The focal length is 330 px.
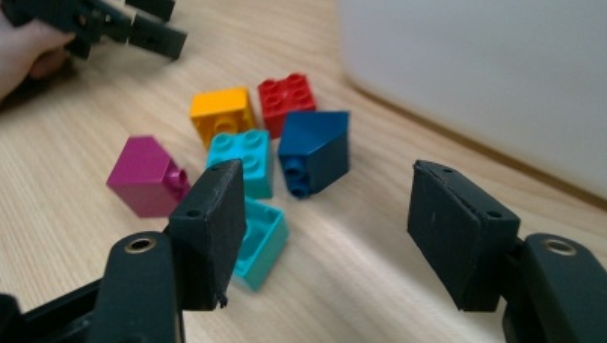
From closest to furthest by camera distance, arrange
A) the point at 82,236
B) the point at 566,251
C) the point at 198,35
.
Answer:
the point at 566,251 < the point at 82,236 < the point at 198,35

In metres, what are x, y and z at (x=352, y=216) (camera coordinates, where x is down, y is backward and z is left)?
(0.022, -0.159, -0.024)

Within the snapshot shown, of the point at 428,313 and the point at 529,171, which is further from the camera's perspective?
the point at 529,171

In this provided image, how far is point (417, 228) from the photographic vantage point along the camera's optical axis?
9.9cm

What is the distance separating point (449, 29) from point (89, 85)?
27.2 centimetres

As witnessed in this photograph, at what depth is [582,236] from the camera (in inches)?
5.45

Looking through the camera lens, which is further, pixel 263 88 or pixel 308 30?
pixel 308 30

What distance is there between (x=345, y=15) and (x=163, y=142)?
0.135 meters

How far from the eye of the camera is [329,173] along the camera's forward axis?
0.541 ft

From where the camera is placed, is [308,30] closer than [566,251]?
No

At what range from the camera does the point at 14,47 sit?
22.6 cm

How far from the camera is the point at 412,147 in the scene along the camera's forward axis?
18.1cm

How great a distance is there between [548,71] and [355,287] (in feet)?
0.362

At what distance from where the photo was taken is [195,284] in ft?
0.244

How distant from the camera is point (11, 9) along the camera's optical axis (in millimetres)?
227

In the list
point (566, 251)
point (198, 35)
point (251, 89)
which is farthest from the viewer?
point (198, 35)

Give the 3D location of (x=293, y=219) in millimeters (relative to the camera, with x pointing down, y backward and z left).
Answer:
(24, -162, 5)

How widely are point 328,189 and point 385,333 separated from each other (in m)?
0.072

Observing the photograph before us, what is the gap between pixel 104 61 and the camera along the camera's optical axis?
0.291 m

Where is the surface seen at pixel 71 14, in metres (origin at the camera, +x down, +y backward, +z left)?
(-0.104, -0.214, 0.153)

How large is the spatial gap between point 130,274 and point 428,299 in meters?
0.114

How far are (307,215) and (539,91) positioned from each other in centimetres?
11.0

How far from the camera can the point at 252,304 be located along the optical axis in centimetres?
13.9
